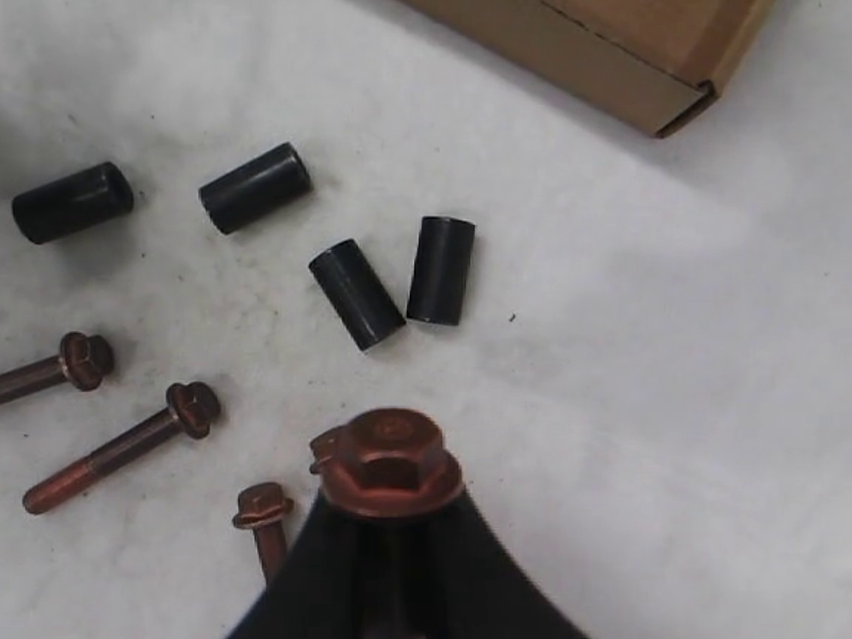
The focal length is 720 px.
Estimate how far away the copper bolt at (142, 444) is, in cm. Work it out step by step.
Actual span: about 6.6 cm
Endpoints: (64, 502), (213, 392)
Span in the image = sqrt((213 - 64)^2 + (502 - 392)^2) = 185 px
Distance = focal length * actual span / span in the image = 720 * 6.6 / 185 = 25.7 cm
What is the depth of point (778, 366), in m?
0.234
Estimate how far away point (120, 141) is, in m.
0.249
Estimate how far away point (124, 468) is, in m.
0.250
